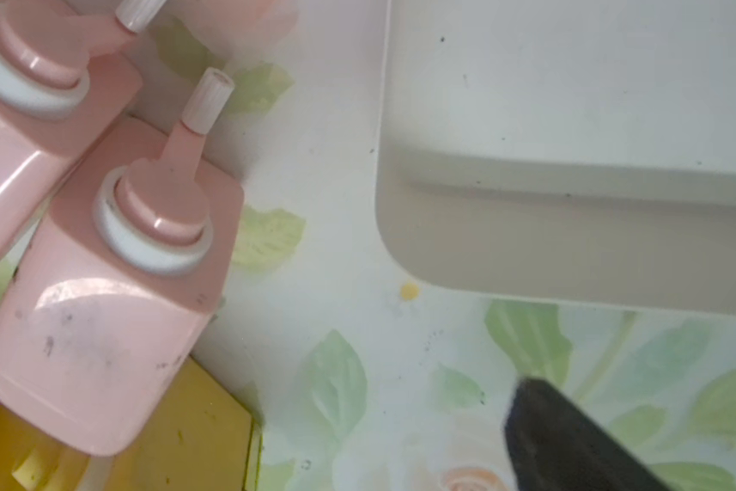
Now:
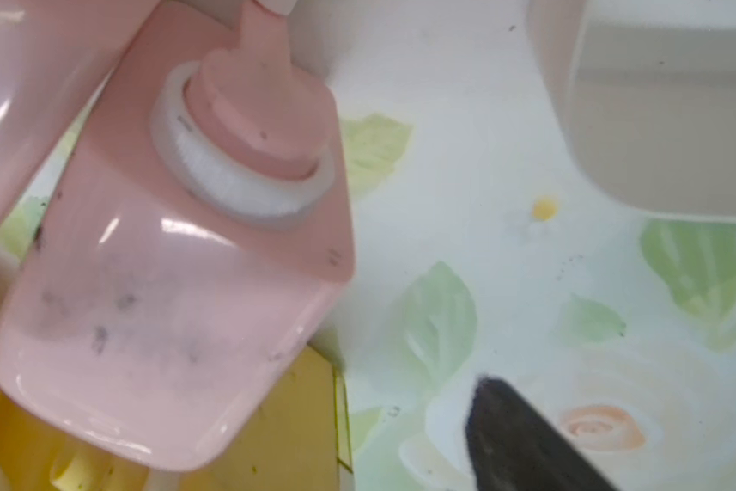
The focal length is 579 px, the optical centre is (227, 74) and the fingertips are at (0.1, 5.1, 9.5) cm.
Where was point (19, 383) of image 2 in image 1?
out of view
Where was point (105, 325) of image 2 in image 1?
[53, 335]
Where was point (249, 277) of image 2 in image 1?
[147, 308]
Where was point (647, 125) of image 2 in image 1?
[459, 225]
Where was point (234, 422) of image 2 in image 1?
[140, 418]
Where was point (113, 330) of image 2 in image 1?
[58, 339]
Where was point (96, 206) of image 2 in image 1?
[52, 256]
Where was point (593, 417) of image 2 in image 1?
[469, 478]
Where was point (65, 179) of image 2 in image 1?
[34, 238]
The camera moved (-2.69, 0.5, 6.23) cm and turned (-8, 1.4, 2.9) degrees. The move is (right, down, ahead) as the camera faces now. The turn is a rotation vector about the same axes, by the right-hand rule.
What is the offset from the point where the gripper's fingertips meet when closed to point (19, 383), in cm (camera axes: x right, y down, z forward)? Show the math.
Match in image 1: out of view, so can't triangulate
Depth ≈ 10.7 cm
Right of the camera ≈ -3.8 cm
Down from the camera ≈ 5.3 cm
Offset = (right, down, depth) − fingertips = (-3.8, 5.3, 10.7) − (0.1, 5.1, 9.5) = (-3.9, 0.2, 1.2) cm
Is that point where the fingertips would close? maybe
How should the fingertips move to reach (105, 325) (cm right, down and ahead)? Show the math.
Match in image 1: (53, 335)
Lens distortion: small, but non-square pixels can throw off triangulation
Depth ≈ 10.0 cm
Right of the camera ≈ -2.1 cm
Down from the camera ≈ 4.0 cm
Offset = (right, down, depth) − fingertips = (-2.1, 4.0, 10.0) − (0.1, 5.1, 9.5) = (-2.2, -1.1, 0.5) cm
Is that point where the fingertips would close? maybe
